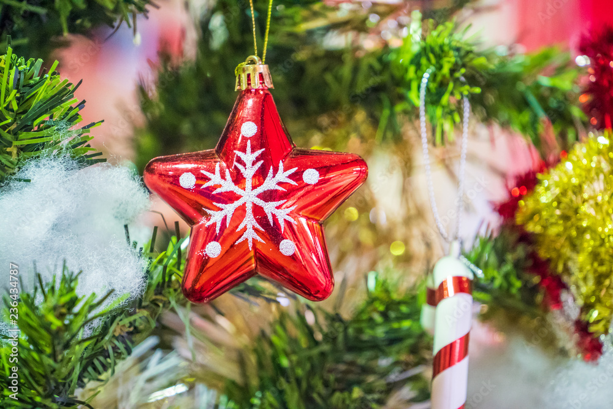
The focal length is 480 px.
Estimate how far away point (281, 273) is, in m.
0.13
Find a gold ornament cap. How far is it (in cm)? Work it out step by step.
Pixel: (252, 75)
Endpoints: (234, 72), (271, 78)
Size in the image = √((271 - 234)² + (78 - 72)²) = 37 px
True size ≈ 1.1 cm
Distance = focal length × true size / size in the image = 480 × 1.1 / 37 = 14.3 cm
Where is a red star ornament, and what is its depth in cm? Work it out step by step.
Pixel: (256, 203)
Endpoints: (258, 273), (260, 65)
Size in the image = √((260 - 258)² + (273 - 65)²) = 208 px
True size ≈ 5.7 cm
Distance = focal length × true size / size in the image = 480 × 5.7 / 208 = 13.2 cm
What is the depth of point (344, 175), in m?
0.13
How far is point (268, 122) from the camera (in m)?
0.13
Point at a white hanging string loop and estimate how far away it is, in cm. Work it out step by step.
Pixel: (428, 162)
Endpoints: (433, 68), (451, 241)
Size in the image = √((451 - 433)² + (241 - 68)²) = 174 px
True size ≈ 5.5 cm
Distance = focal length × true size / size in the image = 480 × 5.5 / 174 = 15.2 cm
